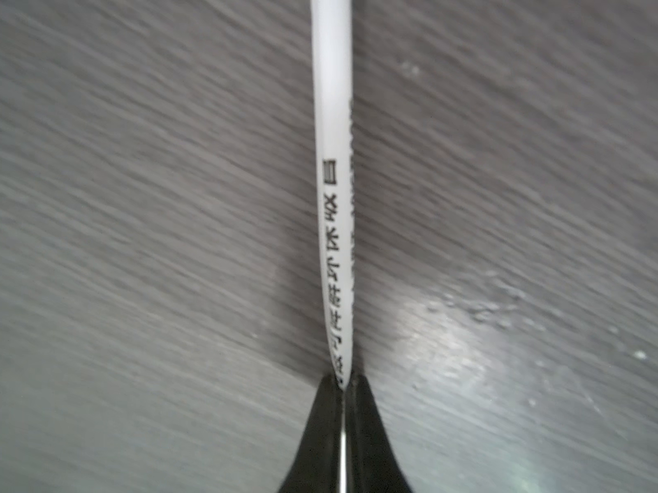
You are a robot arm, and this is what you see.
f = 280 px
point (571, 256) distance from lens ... 3 in.
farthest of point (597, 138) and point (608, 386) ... Point (608, 386).
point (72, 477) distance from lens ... 5 in.
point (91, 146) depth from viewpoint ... 3 in.
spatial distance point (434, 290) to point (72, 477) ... 7 in.
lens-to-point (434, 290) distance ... 3 in.
